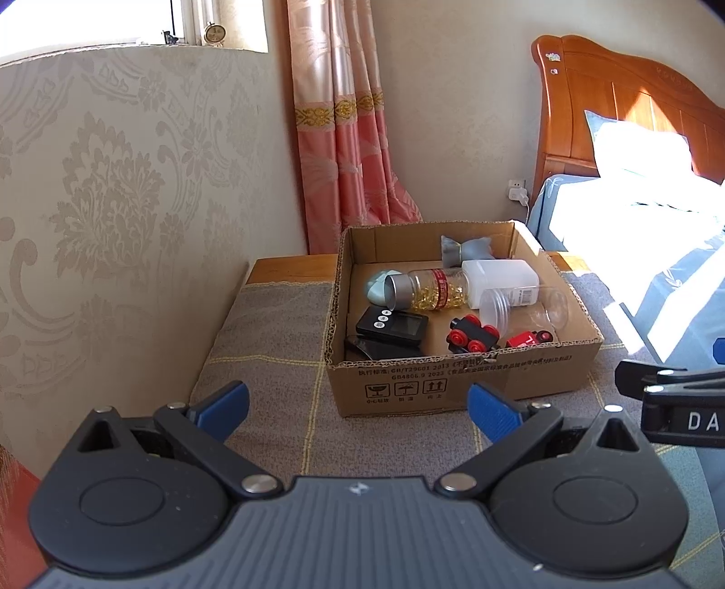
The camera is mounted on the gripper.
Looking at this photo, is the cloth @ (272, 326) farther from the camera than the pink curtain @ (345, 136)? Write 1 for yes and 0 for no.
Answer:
0
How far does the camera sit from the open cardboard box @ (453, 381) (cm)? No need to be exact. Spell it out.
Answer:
twenty-seven centimetres
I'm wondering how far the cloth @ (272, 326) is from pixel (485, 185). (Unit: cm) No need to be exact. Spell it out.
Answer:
one hundred thirty-four centimetres
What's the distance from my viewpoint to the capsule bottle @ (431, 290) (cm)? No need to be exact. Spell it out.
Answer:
thirty-six centimetres
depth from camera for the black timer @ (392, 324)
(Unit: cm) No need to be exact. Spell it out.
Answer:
thirty-five centimetres
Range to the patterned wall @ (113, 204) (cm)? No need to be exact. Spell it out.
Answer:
twenty-two centimetres
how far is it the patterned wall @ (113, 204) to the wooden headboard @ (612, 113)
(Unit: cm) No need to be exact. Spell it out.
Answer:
one hundred sixty-five centimetres
